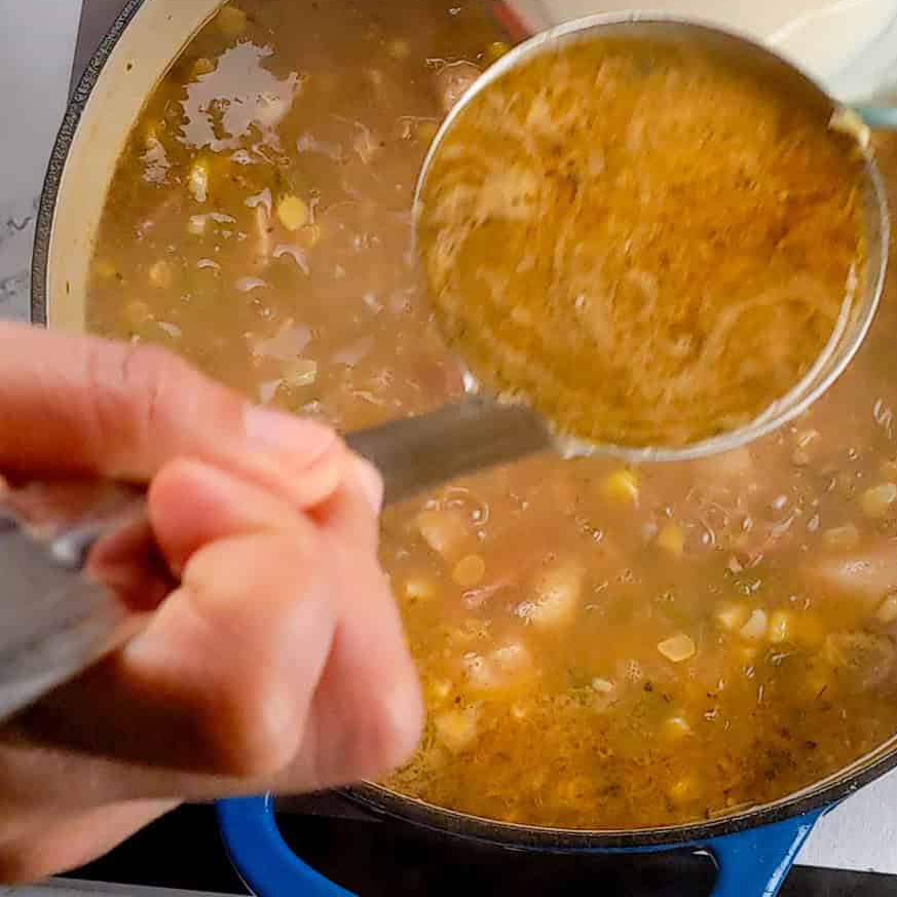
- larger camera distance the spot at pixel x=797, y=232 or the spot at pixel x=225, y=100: The spot at pixel x=225, y=100.
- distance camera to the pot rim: 20.3 inches.
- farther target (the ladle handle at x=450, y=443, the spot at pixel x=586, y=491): The spot at pixel x=586, y=491.
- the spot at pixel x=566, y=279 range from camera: 19.6 inches.
